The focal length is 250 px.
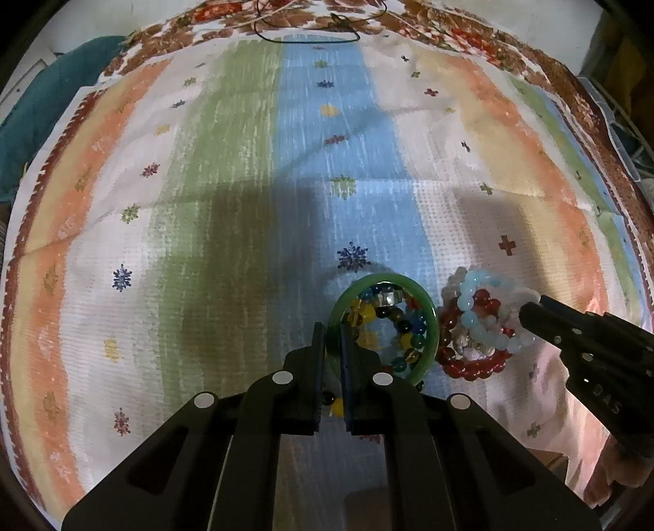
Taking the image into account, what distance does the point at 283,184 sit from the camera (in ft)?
0.620

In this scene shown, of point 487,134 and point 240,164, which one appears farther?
point 487,134

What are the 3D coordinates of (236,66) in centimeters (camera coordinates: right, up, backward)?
(-13.8, 29.4, -25.6)

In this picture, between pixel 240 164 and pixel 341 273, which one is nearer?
pixel 341 273

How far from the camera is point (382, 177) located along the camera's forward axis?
0.196 metres

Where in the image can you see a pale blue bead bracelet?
[471,315]

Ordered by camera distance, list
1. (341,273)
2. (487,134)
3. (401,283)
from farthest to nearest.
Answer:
(487,134) > (341,273) > (401,283)

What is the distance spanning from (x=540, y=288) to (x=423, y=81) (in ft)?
1.008

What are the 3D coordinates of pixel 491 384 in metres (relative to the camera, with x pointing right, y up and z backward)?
(0.120, -0.086, -0.146)

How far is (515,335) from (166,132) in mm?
380

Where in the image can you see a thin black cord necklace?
[307,34]

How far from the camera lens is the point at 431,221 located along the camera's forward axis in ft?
0.611

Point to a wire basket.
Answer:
(630, 134)

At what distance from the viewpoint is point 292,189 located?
0.188 m

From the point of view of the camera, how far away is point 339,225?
0.181 meters

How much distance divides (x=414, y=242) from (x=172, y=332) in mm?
184

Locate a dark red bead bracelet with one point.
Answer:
(474, 370)

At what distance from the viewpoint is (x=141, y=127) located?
20.9cm

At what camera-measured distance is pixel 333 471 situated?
0.399 ft

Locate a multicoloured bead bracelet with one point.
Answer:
(403, 327)

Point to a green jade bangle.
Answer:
[425, 302]

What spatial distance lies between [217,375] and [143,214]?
0.150 metres

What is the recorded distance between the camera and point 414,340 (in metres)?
0.146
